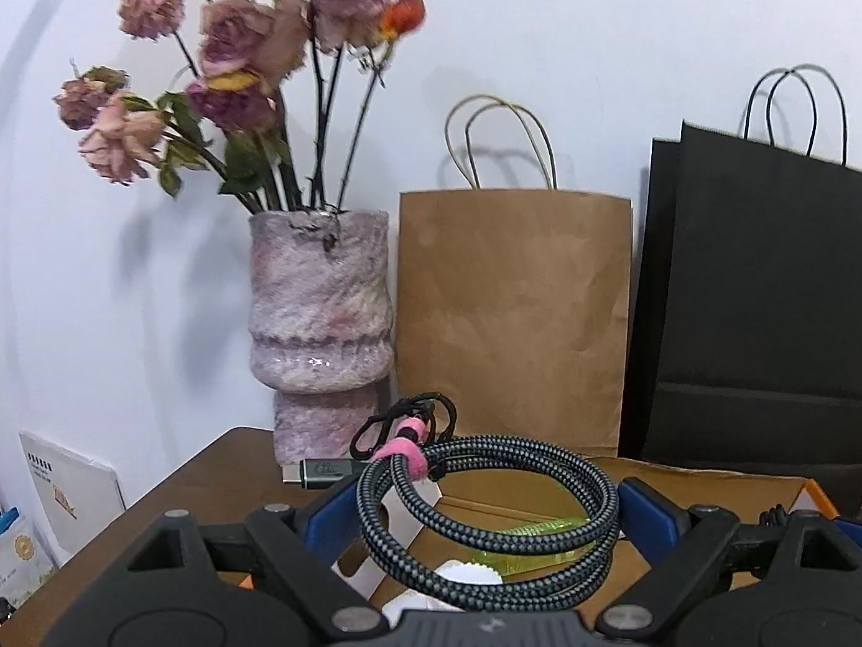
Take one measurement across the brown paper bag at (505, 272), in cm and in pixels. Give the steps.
Physical span ≈ 20.4 cm
Opposite edges: (398, 267), (629, 279)
Span in pixels = √((629 - 398)² + (279 - 267)²) = 231 px
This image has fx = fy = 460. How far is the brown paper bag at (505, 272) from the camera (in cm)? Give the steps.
Distance = focal length × physical span / span in pixels = 460 × 20.4 / 231 = 40.6 cm
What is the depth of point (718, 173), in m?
0.30
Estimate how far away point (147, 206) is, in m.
0.46
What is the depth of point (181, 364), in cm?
51.6
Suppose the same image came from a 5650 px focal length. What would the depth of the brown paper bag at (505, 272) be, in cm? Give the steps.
Distance = focal length × physical span / span in pixels = 5650 × 20.4 / 231 = 499.0 cm
